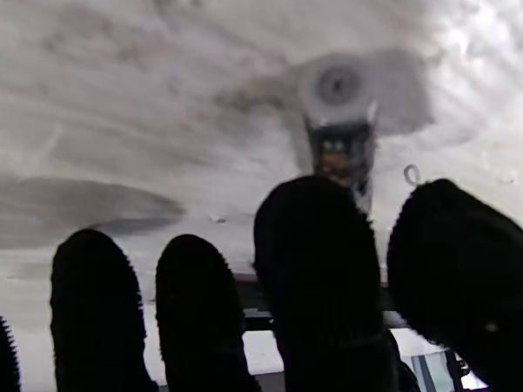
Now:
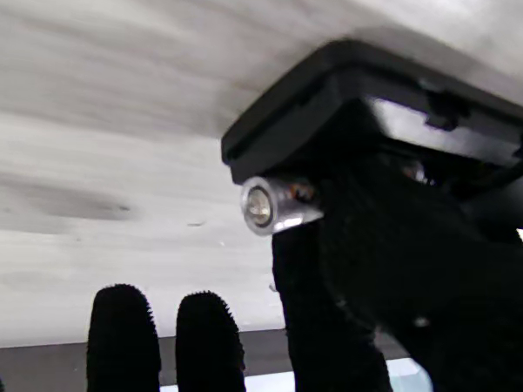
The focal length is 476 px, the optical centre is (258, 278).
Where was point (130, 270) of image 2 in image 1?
hidden
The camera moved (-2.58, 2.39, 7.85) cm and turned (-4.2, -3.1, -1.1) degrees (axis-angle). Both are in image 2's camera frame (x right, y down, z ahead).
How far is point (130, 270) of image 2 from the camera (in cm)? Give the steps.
Same point in image 1: hidden, so can't triangulate
Depth ≈ 18.7 cm
